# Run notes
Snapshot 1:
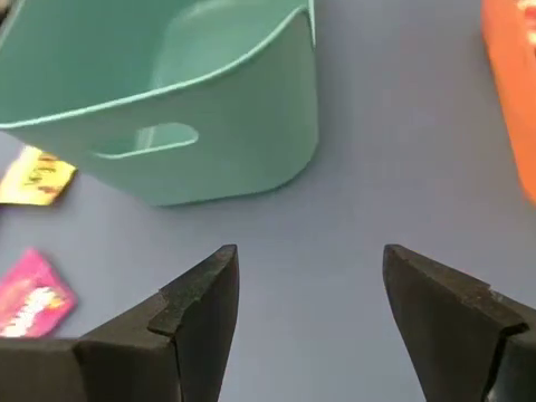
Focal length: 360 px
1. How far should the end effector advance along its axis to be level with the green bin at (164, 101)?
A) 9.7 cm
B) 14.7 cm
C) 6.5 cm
C
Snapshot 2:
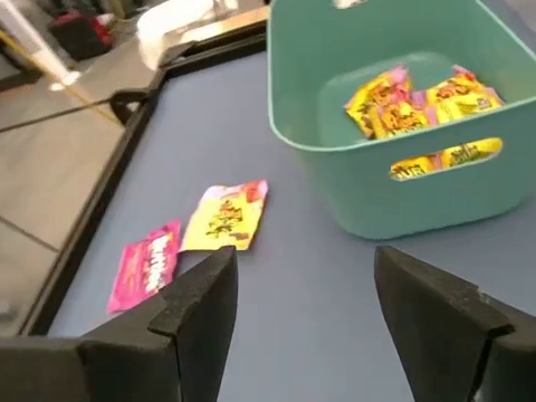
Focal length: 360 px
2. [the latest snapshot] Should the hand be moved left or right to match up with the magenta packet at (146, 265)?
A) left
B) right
A
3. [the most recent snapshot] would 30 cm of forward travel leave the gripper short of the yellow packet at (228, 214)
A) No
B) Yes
A
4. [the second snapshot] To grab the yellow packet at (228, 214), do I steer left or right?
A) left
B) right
A
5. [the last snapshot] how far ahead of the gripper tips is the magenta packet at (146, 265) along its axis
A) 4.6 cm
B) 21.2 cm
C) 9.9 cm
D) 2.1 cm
B
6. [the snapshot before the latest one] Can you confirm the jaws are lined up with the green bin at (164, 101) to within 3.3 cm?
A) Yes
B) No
B
